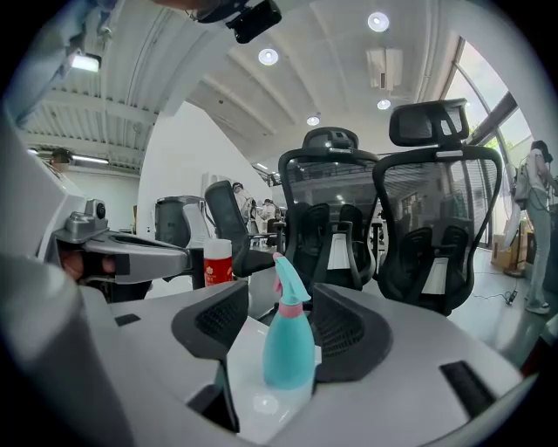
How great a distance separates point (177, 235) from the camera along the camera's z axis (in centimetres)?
135.0

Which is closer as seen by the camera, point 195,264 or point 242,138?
point 195,264

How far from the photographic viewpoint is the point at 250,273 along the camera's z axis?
809mm

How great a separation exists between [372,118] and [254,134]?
16.568ft

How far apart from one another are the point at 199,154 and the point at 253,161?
14.141 ft

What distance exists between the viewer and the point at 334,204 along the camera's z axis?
1.934 feet

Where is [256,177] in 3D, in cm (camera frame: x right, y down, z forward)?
(-81.3, -155.1, 459.2)

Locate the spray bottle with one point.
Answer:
(289, 338)

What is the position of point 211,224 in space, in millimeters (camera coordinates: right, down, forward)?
(-1071, 64, 1950)

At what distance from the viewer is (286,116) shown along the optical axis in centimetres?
476.1

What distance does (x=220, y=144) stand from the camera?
10.258ft

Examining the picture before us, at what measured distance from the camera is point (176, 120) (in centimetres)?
169.8

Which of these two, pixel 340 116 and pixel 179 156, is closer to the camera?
pixel 179 156

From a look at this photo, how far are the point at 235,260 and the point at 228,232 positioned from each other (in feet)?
0.906

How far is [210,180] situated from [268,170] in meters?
4.043

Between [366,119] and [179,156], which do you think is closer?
[179,156]

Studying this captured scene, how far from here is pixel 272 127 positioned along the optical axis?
17.568 ft

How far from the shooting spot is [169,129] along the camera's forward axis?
1.567m
